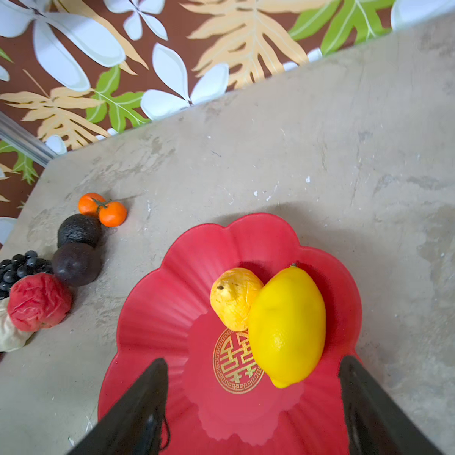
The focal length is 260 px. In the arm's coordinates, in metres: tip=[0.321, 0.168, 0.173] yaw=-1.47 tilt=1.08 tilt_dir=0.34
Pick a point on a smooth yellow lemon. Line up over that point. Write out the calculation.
Smooth yellow lemon: at (288, 308)
Spot straight below the gripper: (324, 387)
Error right in the image ≈ -0.008 m
Error up in the image ≈ 0.047 m
Image right, in the arm's axes = (cos(yaw), sin(yaw)) = (cos(-1.47), sin(-1.47)) = (0.101, -0.995)
Image up, in the arm's axes = (-sin(yaw), cos(yaw)) = (0.995, 0.101)
Move = error right × image right + error up × image up = -0.008 × (0.101, -0.995) + 0.047 × (0.995, 0.101) = (0.046, 0.013) m
New position = tip + move = (0.321, 0.168) + (0.046, 0.013) = (0.367, 0.181) m
Distance to move = √(0.046² + 0.013²) = 0.048 m
Already lined up (within 0.02 m)? 0.048 ≥ 0.02, so no
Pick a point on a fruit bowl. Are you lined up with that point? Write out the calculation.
Fruit bowl: at (230, 413)
Spot straight below the gripper: (324, 387)
Error right in the image ≈ -0.090 m
Error up in the image ≈ -0.017 m
Image right, in the arm's axes = (cos(yaw), sin(yaw)) = (cos(-1.47), sin(-1.47)) = (0.101, -0.995)
Image up, in the arm's axes = (-sin(yaw), cos(yaw)) = (0.995, 0.101)
Move = error right × image right + error up × image up = -0.090 × (0.101, -0.995) + (-0.017) × (0.995, 0.101) = (-0.026, 0.088) m
New position = tip + move = (0.321, 0.168) + (-0.026, 0.088) = (0.295, 0.256) m
Distance to move = √((-0.026)² + 0.088²) = 0.092 m
Lined up (within 0.02 m)? 0.092 ≥ 0.02, so no
